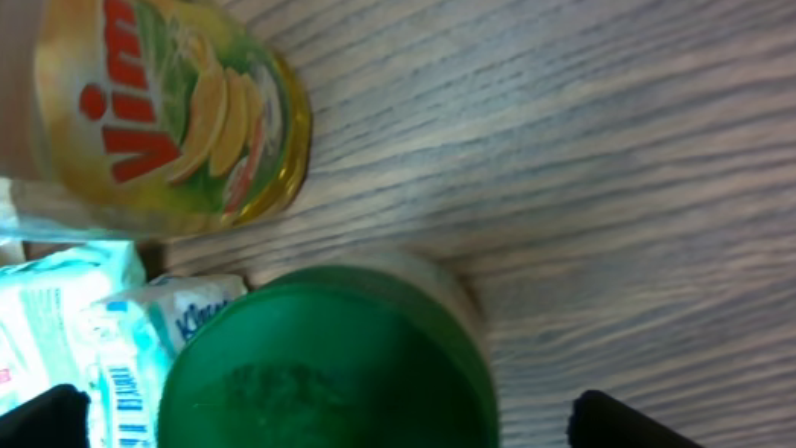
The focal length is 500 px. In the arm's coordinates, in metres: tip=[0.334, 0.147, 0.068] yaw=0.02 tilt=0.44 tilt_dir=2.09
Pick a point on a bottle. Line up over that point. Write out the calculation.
Bottle: pixel (81, 112)
Going straight down, the gripper lands at: (338, 414)
Gap right in the picture ≈ -0.035 m
Gap up in the picture ≈ 0.054 m
Picture right, in the arm's axes = (cos(yaw), sin(yaw)) = (cos(0.02), sin(0.02)) = (1.000, 0.020)
Picture up, in the arm's axes = (-sin(yaw), cos(yaw)) = (-0.020, 1.000)
Move = gap right * picture right + gap up * picture up = -0.035 * (1.000, 0.020) + 0.054 * (-0.020, 1.000) = (-0.036, 0.053) m
Goal = tip + move = (0.334, 0.147) + (-0.036, 0.053) = (0.298, 0.200) m
Length of the move = sqrt((-0.036)^2 + 0.053^2) = 0.064 m
Lined up before moving (within 0.02 m)? 0.064 >= 0.02, so no
